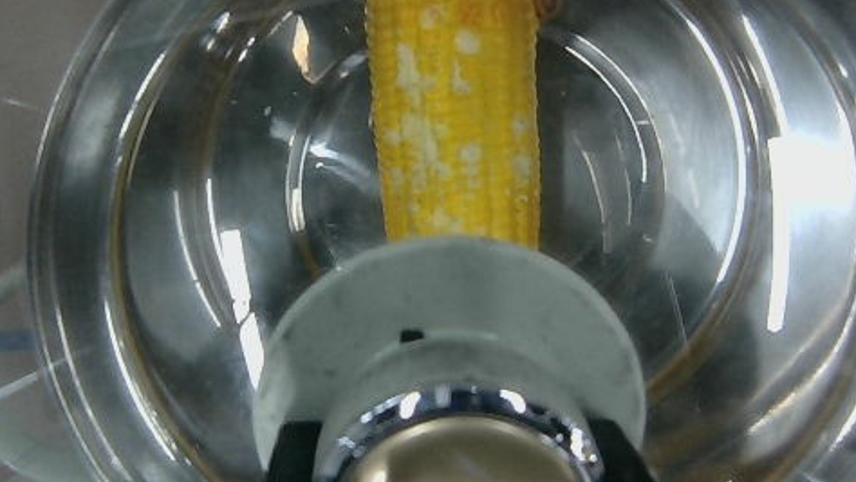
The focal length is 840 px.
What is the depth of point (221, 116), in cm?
28.4
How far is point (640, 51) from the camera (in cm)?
27.9
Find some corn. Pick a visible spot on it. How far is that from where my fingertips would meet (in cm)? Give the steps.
Where the fingertips would meet: pixel (448, 466), depth: about 16.0 cm
Corn: pixel (452, 24), depth: about 23.0 cm
Forward = object depth - fingertip depth = 23.0 - 16.0 = 7.0 cm
Right of the fingertips: about 0.6 cm
Down from the fingertips: about -9.6 cm
Total distance = sqrt(forward^2 + right^2 + down^2) = sqrt(7.0^2 + 0.6^2 + (-9.6)^2) = 11.9 cm
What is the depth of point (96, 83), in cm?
21.1
